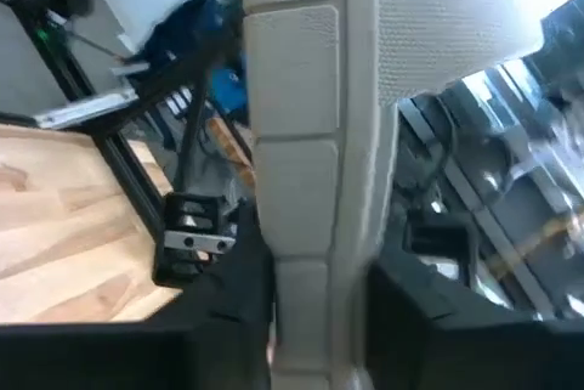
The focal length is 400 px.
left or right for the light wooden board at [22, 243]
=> Left.
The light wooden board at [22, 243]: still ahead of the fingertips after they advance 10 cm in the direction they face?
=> yes
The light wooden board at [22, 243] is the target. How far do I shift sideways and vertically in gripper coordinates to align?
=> 27.6 cm left; 15.9 cm down.
